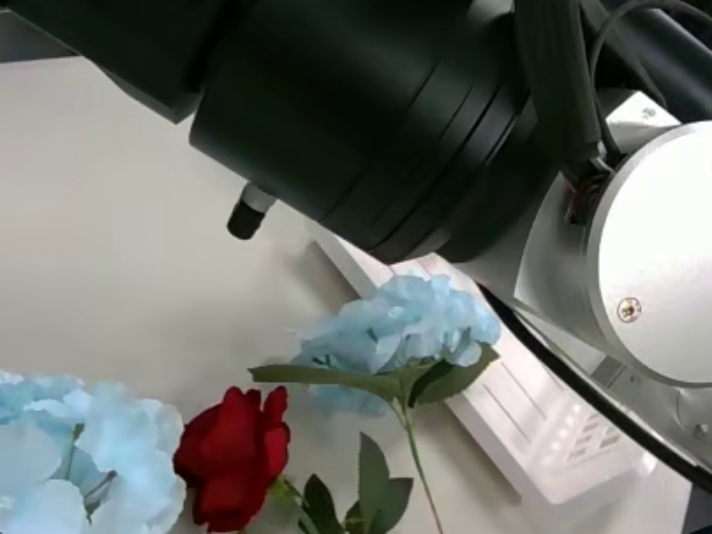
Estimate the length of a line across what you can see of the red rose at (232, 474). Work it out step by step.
Actual span ≈ 8.4 cm
Edge pixels: (232, 388), (232, 531)
Span in the image = 531 - 388 = 143 px
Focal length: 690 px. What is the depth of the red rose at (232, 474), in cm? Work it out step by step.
Depth = focal length * actual span / span in the image = 690 * 8.4 / 143 = 40.5 cm
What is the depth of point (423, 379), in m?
0.535
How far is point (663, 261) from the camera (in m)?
0.168
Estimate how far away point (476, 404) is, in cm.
59.7
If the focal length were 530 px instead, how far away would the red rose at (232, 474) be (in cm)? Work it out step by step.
Depth = focal length * actual span / span in the image = 530 * 8.4 / 143 = 31.1 cm
